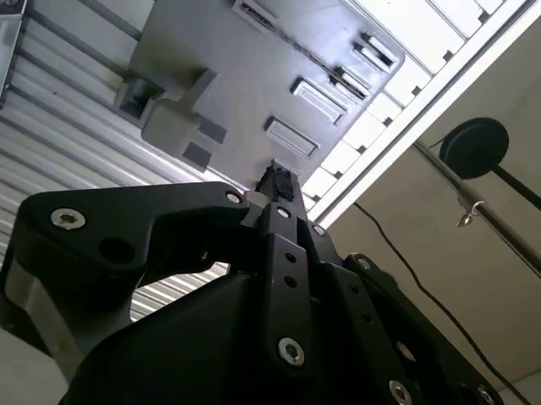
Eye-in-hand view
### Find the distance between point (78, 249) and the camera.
I'd estimate 6.4 cm.

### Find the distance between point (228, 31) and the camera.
I'd estimate 30.1 cm.

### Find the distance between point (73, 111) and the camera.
I'd estimate 34.6 cm.

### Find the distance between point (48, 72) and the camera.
I'd estimate 32.6 cm.

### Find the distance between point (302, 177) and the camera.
I'd estimate 38.0 cm.

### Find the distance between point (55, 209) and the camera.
I'd estimate 6.9 cm.

